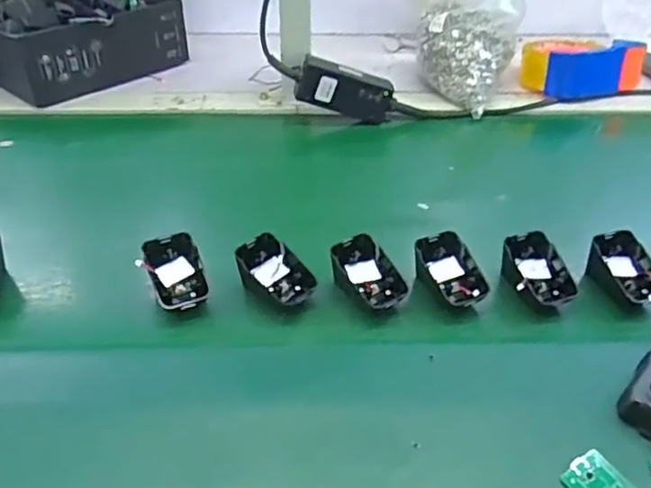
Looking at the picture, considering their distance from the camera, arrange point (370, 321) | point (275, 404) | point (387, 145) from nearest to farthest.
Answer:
1. point (275, 404)
2. point (370, 321)
3. point (387, 145)

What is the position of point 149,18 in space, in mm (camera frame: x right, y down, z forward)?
(-241, -310, 846)

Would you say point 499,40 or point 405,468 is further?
point 499,40

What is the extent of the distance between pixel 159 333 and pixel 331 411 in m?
0.16

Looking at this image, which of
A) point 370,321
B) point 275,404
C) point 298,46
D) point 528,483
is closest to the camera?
point 528,483

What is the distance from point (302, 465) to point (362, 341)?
119 mm

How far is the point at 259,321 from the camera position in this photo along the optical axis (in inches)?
20.14

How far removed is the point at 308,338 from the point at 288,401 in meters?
0.06

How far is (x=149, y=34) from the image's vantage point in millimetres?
854

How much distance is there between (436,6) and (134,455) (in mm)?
701

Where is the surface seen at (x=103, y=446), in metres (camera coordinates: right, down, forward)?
(-0.150, 0.137, 0.416)

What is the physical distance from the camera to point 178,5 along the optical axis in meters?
0.88

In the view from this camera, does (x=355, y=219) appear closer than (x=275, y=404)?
No

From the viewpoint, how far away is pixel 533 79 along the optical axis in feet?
2.76

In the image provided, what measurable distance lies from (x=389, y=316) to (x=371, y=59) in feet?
1.75

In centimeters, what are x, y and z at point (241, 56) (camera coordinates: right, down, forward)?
(-12.5, -27.9, 91.6)

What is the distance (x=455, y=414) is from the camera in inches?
17.38

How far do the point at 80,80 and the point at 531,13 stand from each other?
4.083ft

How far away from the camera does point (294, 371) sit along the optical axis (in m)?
0.47

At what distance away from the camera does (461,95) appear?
2.639 feet

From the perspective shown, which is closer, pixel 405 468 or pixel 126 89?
pixel 405 468

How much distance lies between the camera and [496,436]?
428 millimetres

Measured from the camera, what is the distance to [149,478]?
0.40m
